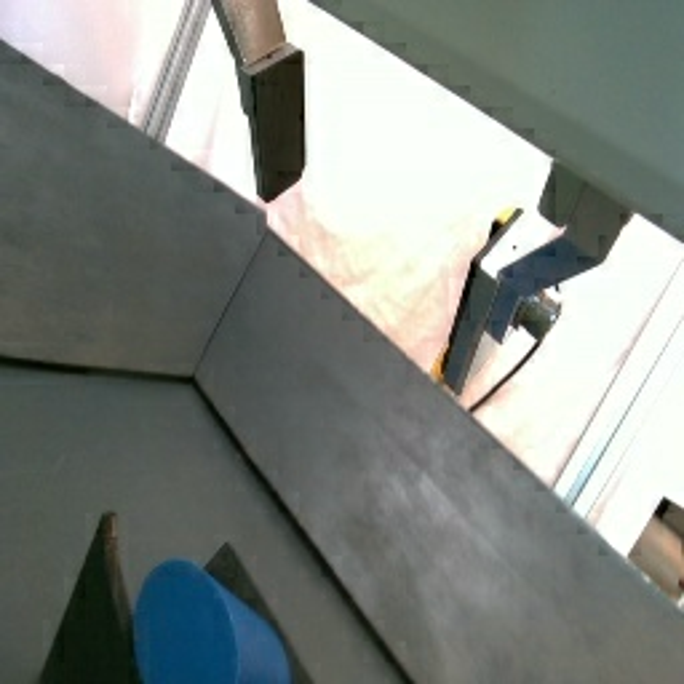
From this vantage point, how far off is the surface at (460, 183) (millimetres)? 574
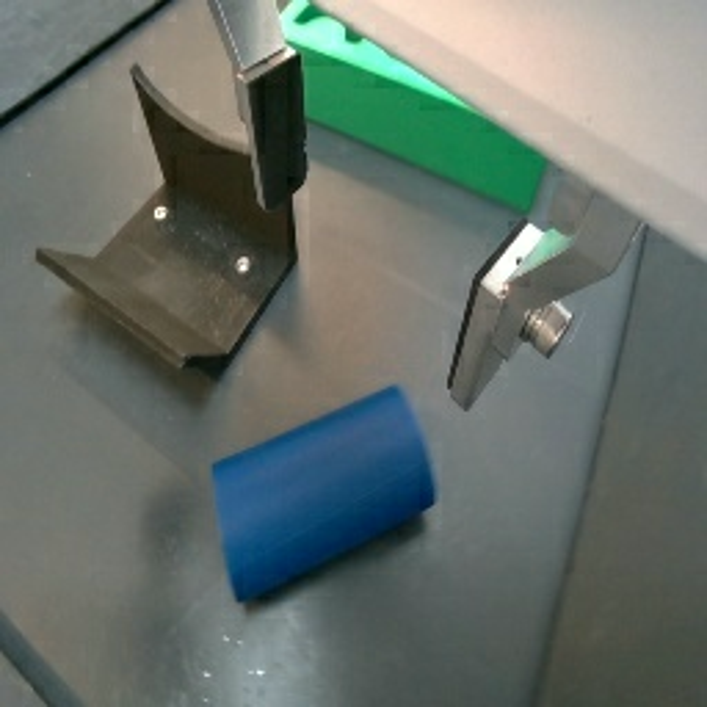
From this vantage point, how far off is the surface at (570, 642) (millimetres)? 190
